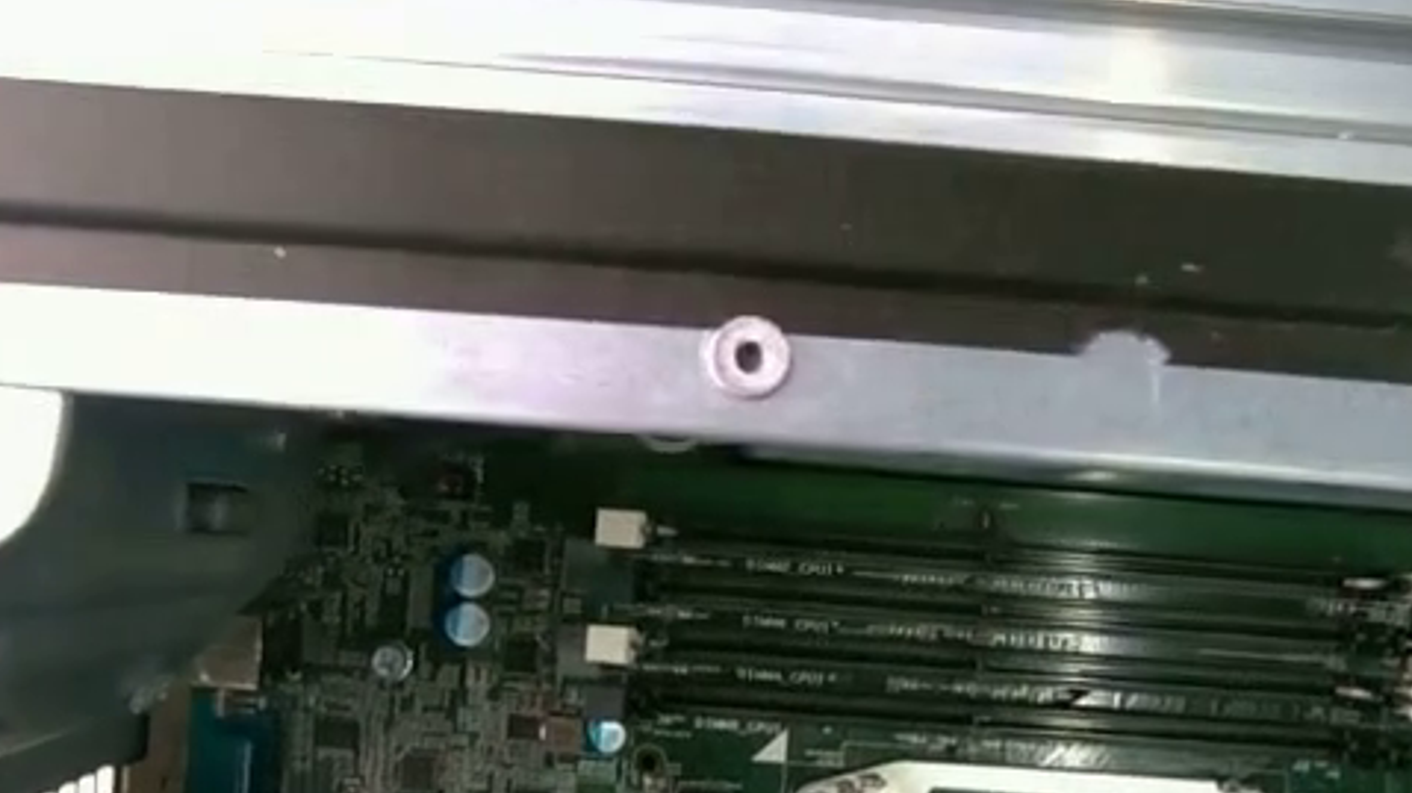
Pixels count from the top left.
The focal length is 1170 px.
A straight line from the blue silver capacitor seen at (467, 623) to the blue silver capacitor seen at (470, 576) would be 0.9 centimetres long.
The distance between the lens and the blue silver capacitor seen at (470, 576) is 21.4 centimetres.
